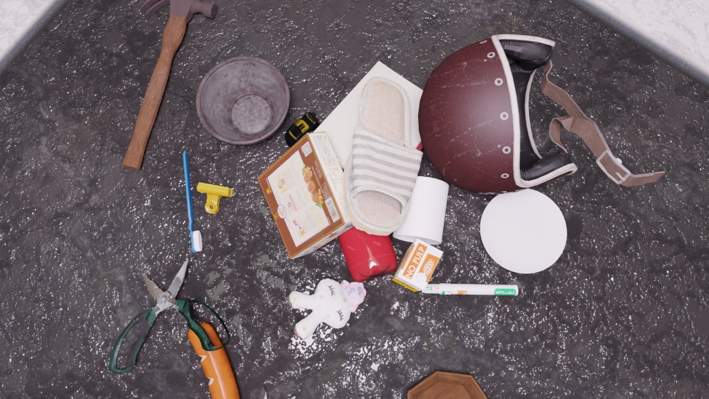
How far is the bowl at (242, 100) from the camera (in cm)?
81.8
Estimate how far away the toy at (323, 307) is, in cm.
77.2
